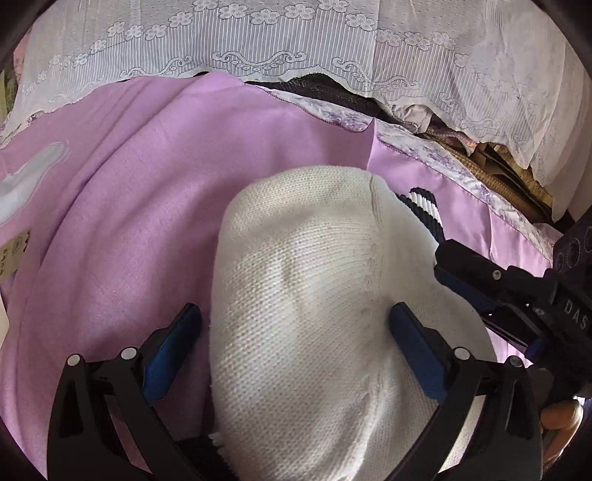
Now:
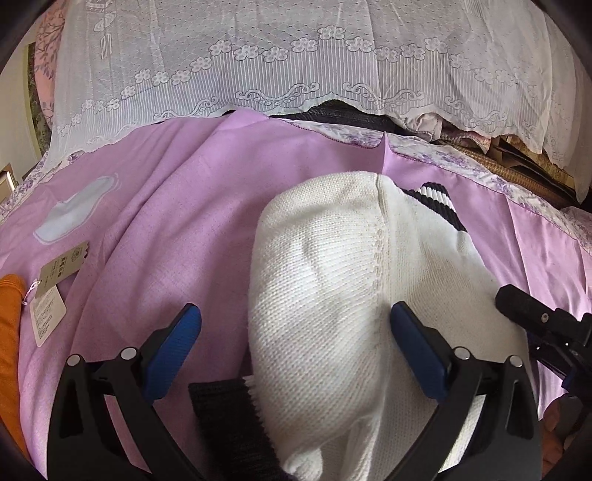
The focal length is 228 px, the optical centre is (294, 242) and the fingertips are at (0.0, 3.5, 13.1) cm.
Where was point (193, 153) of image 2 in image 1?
[151, 119]
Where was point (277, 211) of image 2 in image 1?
[249, 208]
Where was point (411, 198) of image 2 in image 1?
[404, 205]
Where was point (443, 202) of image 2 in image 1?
[432, 215]
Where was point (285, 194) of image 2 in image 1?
[260, 185]
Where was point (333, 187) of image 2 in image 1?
[320, 183]
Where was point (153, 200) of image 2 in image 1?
[96, 180]
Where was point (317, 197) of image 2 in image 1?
[300, 194]
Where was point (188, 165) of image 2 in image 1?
[143, 134]
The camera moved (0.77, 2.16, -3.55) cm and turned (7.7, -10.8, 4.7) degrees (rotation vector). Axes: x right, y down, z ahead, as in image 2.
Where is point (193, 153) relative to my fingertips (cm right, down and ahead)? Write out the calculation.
In image 1: (151, 119)
Lens distortion: too large to triangulate
Estimated depth ≈ 23.6 cm
Right of the camera ≈ -12.0 cm
Down from the camera ≈ -10.5 cm
From the fingertips = (right, down, depth) - fingertips = (-12.0, -10.5, 23.6) - (0.0, 3.5, 13.1) = (-12.0, -14.0, 10.5) cm
Is that point where the fingertips would close? no
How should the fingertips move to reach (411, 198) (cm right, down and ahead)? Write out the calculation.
In image 1: (404, 205)
Lens distortion: large, but it has little effect on this depth
Without the rotation = (404, 205) rotated by (-7.7, 10.8, -4.7) degrees = (458, 222)
Shift in x = 458 - 411 = 47 px
Pixels from centre = 458 - 294 = 164 px
Depth = (focal length * move right - pixels from centre * move ahead) / shift = (228 * 0.77 - 164 * (-3.55)) / 47 = (175.56 - (-582.2)) / 47 = 757.76 / 47 = 16.1 cm
Right of the camera ≈ 9.2 cm
Down from the camera ≈ -3.5 cm
From the fingertips = (right, down, depth) - fingertips = (9.2, -3.5, 16.1) - (0.0, 3.5, 13.1) = (9.2, -7.0, 3.0) cm
Is that point where the fingertips would close? no
